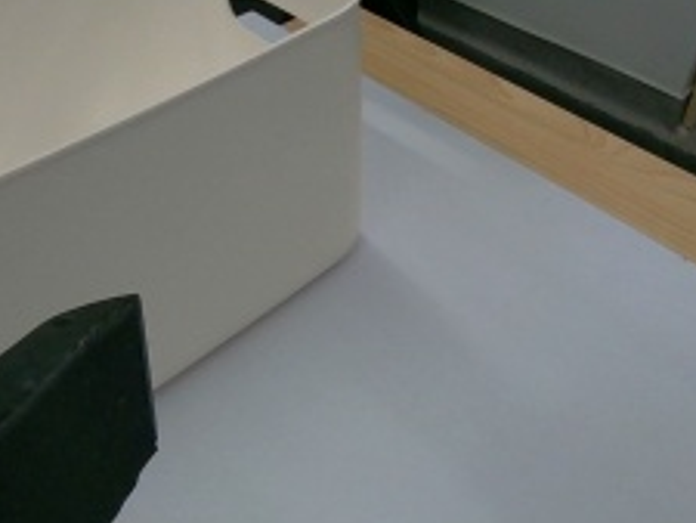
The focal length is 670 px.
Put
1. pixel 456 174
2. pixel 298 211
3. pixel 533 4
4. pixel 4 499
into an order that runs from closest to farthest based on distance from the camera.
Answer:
pixel 4 499 → pixel 298 211 → pixel 456 174 → pixel 533 4

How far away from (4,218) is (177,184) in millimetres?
60

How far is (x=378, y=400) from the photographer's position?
1.020 ft

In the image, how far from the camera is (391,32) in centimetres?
58.5

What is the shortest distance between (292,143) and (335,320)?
0.333 feet

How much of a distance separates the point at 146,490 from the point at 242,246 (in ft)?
0.365

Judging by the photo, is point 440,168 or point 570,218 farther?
point 440,168

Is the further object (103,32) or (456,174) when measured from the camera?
(456,174)

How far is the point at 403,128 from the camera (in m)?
0.455

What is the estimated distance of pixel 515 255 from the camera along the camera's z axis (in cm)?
36.9

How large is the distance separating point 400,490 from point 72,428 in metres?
0.226

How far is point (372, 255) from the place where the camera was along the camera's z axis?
37.6cm

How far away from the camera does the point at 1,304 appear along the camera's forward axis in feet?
0.753

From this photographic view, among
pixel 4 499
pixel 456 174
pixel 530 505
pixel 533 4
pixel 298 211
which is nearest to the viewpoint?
pixel 4 499

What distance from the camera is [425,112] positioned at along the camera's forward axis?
0.466m

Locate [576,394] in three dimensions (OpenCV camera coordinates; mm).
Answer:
(107, 62, 306)

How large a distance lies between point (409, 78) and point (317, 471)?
34.3 centimetres

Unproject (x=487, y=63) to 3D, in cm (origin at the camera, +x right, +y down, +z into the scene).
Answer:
(33.4, -47.3, 159.6)

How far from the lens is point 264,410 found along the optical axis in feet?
1.023

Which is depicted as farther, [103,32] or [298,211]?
[103,32]

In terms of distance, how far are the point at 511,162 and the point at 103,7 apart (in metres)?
0.252

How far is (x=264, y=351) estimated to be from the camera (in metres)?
0.335

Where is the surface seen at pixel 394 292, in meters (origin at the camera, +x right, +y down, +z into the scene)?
(0.025, 0.017, 0.356)
